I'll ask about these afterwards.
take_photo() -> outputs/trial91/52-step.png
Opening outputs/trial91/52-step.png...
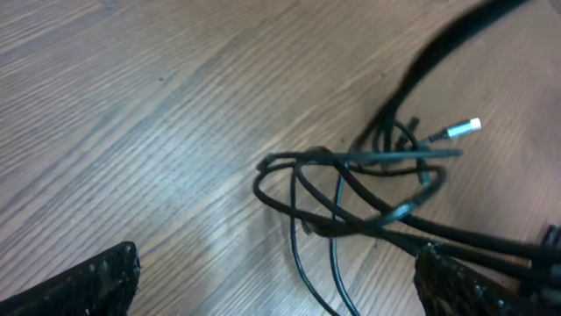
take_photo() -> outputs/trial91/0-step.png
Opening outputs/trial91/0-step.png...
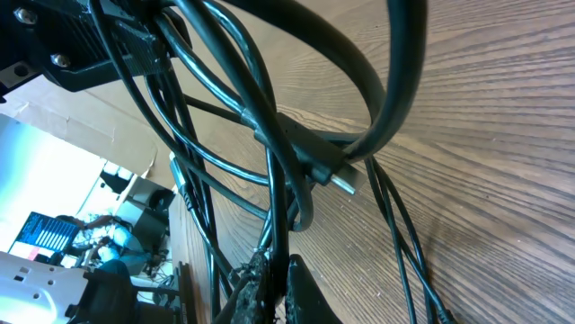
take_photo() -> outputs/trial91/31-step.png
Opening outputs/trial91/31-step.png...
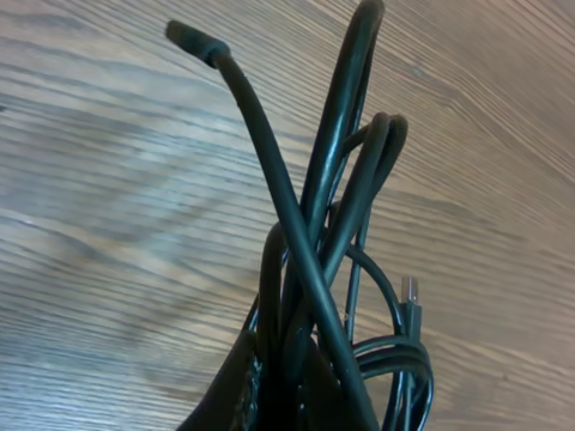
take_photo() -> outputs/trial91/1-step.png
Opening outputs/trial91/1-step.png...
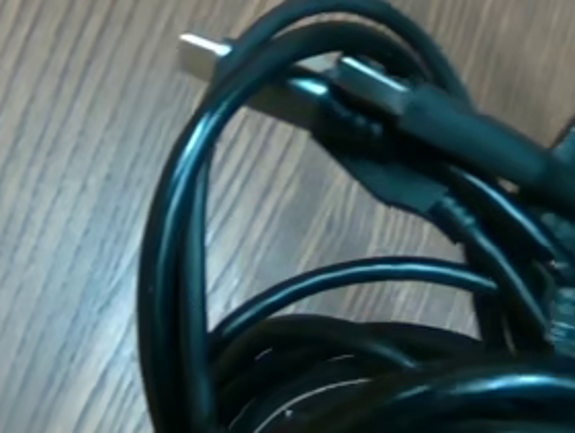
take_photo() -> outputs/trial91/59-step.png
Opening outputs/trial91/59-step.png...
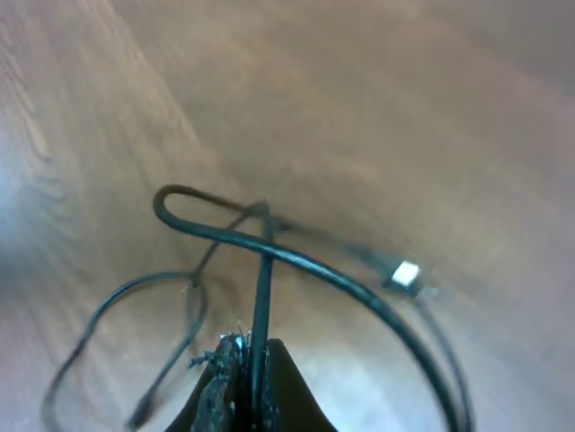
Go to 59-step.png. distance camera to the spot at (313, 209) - 385 mm.
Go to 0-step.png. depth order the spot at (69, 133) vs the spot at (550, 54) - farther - The spot at (69, 133).
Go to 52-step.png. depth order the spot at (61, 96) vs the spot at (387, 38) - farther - The spot at (387, 38).
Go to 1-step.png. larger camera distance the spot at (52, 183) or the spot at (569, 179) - The spot at (52, 183).
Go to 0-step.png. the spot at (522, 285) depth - 165 mm.
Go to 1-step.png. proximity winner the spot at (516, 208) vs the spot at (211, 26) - The spot at (516, 208).
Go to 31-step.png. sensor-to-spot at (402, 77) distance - 340 mm.
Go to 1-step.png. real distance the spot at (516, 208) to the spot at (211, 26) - 221 mm.
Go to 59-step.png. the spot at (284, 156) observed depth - 425 mm.
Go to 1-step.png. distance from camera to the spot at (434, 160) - 110 mm.
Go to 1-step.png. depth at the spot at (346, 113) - 108 mm.
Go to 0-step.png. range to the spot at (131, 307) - 388 mm.
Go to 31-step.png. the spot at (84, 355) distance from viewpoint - 243 mm.
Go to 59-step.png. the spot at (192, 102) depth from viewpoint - 484 mm.
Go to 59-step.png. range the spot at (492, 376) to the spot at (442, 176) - 188 mm.
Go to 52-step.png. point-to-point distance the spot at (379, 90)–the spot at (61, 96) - 357 mm.
